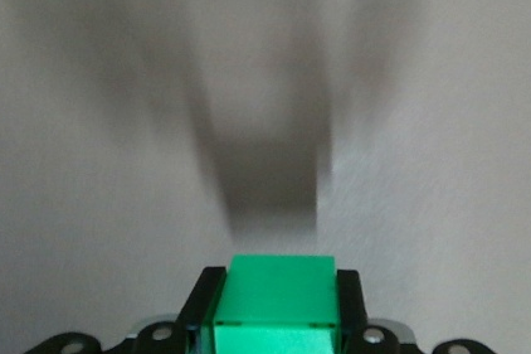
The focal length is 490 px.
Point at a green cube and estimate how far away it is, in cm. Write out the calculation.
Position in the image: (277, 336)
Endpoints: (215, 337), (339, 337)
Apparent size = 339 − 215 = 124 px
Actual size ≈ 3.1 cm
Distance from the camera = focal length × actual size / apparent size = 490 × 3.1 / 124 = 12.2 cm
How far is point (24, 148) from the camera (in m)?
0.186
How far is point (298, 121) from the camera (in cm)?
18.7
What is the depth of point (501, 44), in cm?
17.7
